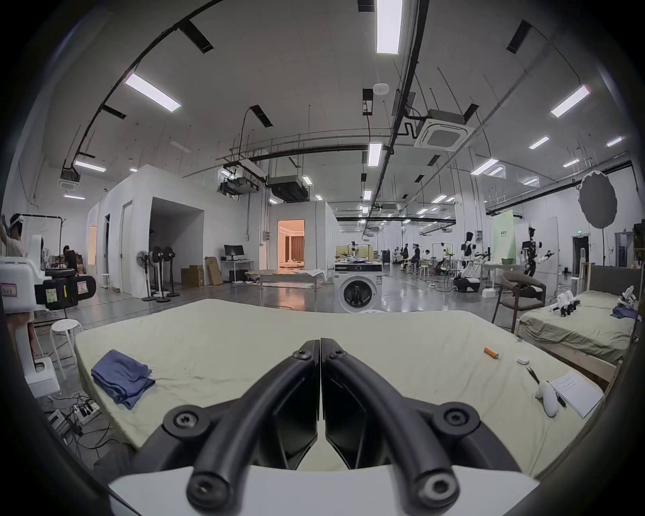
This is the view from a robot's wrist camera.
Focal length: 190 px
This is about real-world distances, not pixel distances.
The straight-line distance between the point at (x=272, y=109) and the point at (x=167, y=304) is 587 cm.
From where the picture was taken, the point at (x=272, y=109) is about 453 cm away.
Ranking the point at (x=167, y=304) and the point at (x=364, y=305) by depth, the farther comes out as the point at (x=167, y=304).
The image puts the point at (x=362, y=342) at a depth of 77 cm.
